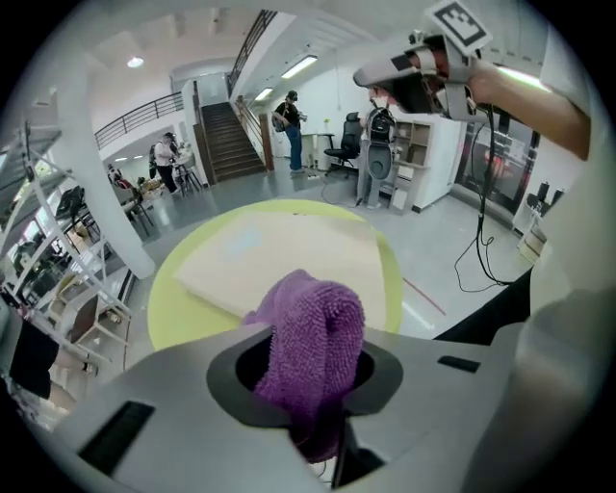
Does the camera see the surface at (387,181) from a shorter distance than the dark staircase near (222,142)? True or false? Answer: true
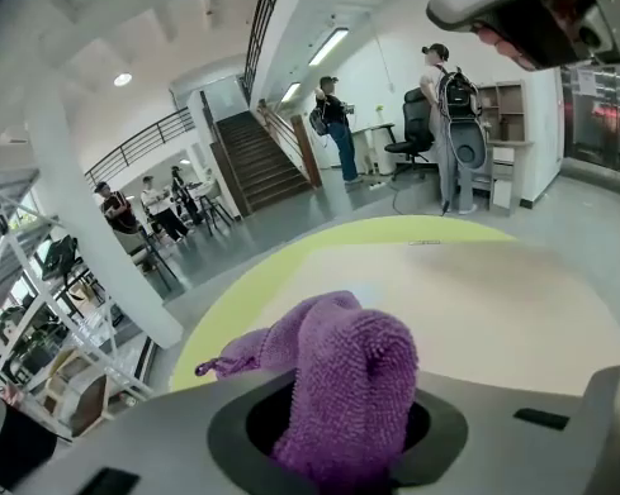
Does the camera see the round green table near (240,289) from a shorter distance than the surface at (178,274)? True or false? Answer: true
